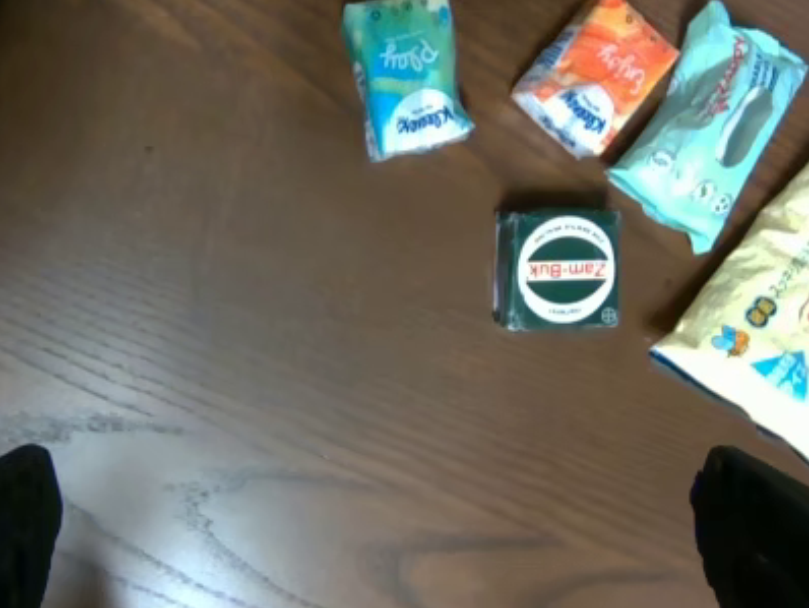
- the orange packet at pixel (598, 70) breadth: 2.9 in.
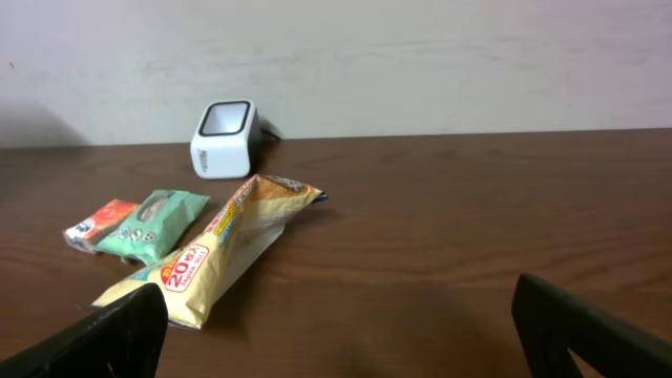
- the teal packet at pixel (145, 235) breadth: 2.4 in.
